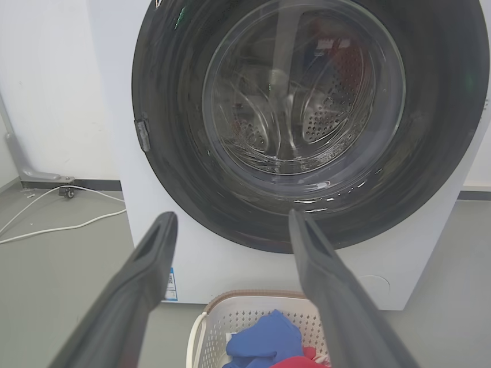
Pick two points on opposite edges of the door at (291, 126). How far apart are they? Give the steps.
Actual size ≈ 48.8 cm
Edges: (135, 126), (476, 126)
Apparent size = 476 - 135 = 341 px
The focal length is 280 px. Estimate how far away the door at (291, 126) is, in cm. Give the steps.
Depth = focal length · actual size / apparent size = 280 · 48.8 / 341 = 40.1 cm
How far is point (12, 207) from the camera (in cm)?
106.8
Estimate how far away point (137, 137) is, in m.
0.422
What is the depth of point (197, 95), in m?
0.430
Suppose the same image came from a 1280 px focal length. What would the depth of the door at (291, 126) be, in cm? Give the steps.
Depth = focal length · actual size / apparent size = 1280 · 48.8 / 341 = 183.2 cm
